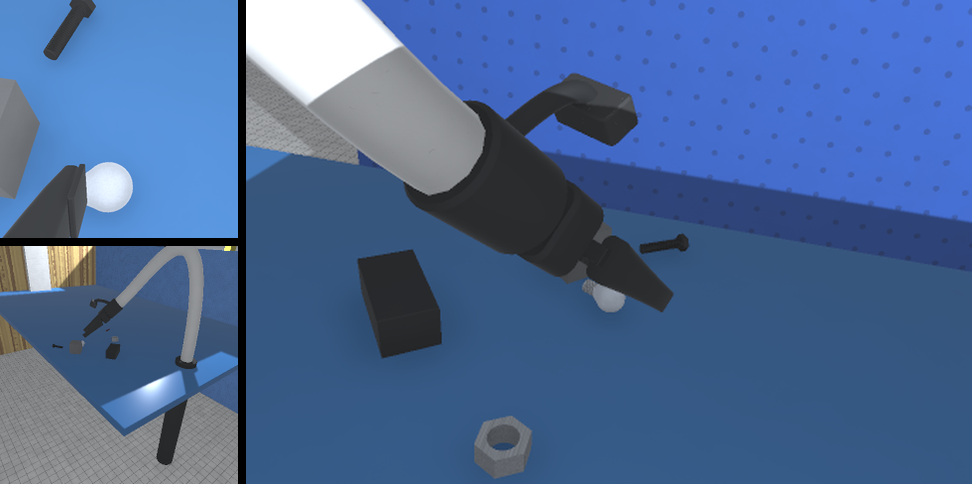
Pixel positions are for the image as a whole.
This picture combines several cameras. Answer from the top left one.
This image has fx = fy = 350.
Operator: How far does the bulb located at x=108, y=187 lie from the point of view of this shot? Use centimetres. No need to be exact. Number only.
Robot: 16
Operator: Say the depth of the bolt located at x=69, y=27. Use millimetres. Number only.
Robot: 228
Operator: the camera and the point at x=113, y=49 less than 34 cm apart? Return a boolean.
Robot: True
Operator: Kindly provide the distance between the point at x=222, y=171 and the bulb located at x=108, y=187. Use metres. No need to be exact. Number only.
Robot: 0.07
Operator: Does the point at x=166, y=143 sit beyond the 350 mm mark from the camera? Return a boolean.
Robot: False
